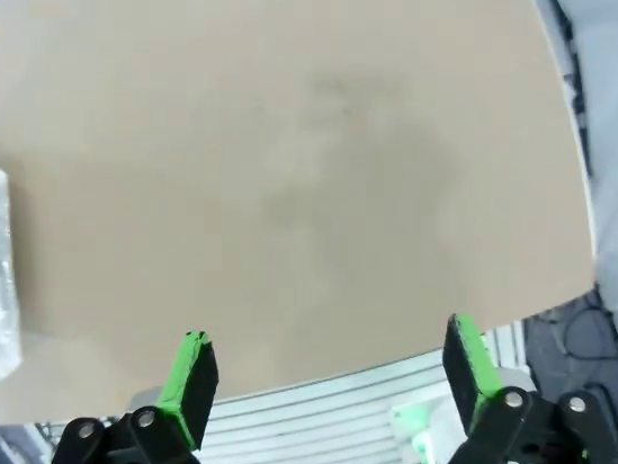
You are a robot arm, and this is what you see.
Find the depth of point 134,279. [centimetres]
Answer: Approximately 43.3 cm.
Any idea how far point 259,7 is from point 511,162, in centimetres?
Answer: It's about 30.0 cm.
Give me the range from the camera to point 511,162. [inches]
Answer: 15.2 in, roughly.
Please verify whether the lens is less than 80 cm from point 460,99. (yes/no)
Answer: Yes
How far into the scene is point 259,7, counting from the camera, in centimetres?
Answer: 35.8 cm from the camera.
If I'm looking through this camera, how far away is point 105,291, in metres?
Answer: 0.438 m or so.
